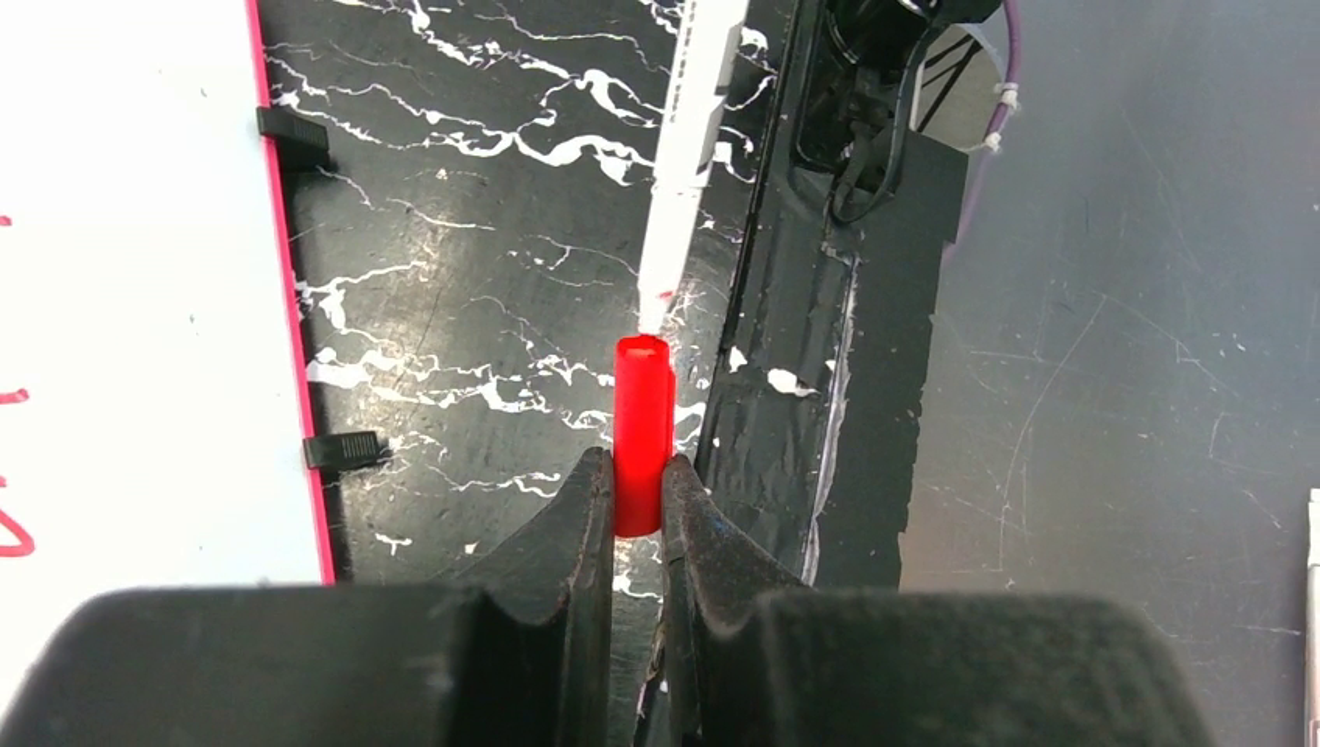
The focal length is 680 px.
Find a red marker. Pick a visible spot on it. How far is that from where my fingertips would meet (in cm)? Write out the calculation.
Where the fingertips would meet: pixel (637, 460), depth ≈ 14.9 cm
Red marker: pixel (643, 374), depth ≈ 13.2 cm
Forward = object depth − fingertip depth = 13.2 − 14.9 = -1.7 cm
Right of the fingertips ≈ 0.2 cm
Down from the fingertips ≈ -1.9 cm
Total distance = √(forward² + right² + down²) = √((-1.7)² + 0.2² + (-1.9)²) = 2.6 cm
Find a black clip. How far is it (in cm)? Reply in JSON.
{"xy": [299, 136], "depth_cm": 30.2}
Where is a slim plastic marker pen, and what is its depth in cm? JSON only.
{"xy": [671, 203], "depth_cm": 11.8}
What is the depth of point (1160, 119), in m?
0.475
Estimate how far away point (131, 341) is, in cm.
22.7
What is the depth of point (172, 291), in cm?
24.3
